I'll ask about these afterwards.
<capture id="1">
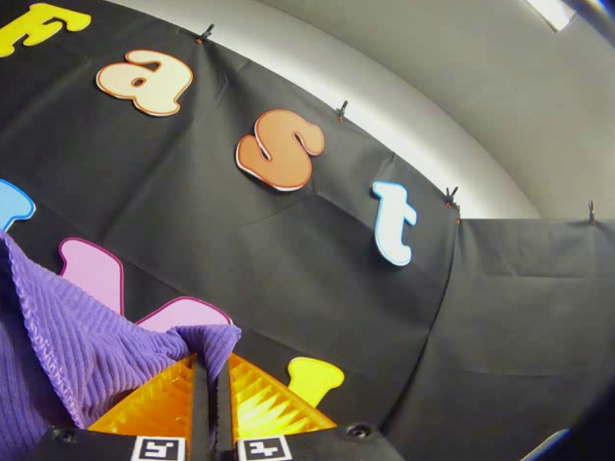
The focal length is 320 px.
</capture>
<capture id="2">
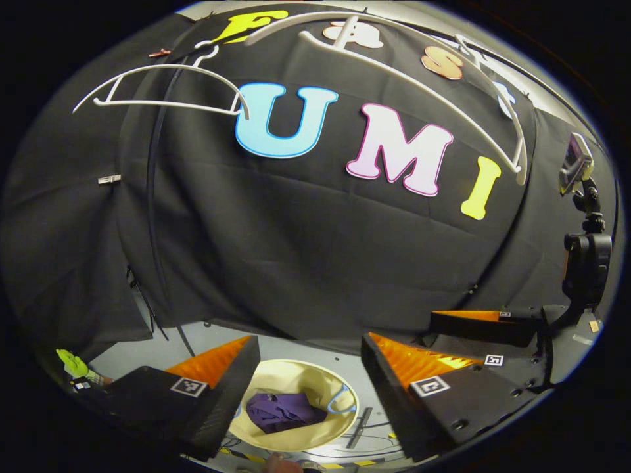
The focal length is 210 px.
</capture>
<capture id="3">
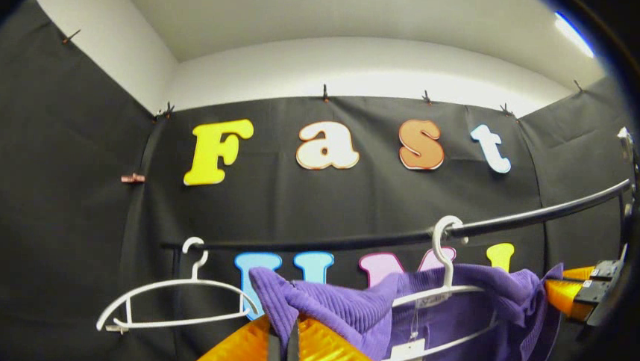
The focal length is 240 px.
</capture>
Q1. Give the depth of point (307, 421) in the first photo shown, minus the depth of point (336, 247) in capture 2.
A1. -63.6 centimeters

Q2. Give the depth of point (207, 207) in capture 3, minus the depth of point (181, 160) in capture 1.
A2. 24.9 centimeters

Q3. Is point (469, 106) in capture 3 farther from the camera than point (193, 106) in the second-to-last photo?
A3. yes

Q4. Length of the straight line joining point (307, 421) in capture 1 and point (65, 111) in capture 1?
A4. 69.3 centimeters

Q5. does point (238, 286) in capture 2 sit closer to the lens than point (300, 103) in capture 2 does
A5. no

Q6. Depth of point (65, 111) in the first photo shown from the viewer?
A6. 44.5 centimeters

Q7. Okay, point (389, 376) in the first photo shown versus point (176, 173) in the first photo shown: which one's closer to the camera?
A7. point (176, 173) in the first photo shown

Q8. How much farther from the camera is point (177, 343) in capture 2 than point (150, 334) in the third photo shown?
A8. 40.4 centimeters

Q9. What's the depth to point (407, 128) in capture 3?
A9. 93.8 centimeters

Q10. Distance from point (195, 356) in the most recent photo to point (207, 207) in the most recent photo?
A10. 62.6 centimeters

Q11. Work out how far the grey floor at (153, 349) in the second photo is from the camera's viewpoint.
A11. 81.3 centimeters

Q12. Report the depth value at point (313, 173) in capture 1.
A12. 74.6 centimeters

